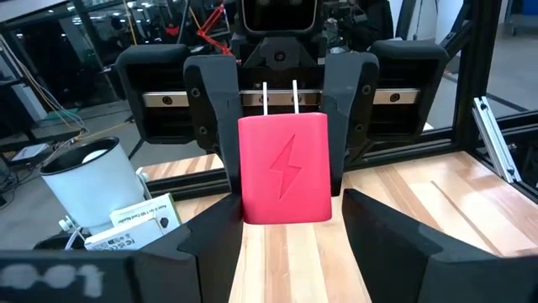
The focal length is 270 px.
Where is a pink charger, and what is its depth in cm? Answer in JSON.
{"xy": [284, 168], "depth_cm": 9.5}
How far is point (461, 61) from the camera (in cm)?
46.6
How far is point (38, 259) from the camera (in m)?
0.035
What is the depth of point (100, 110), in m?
4.939
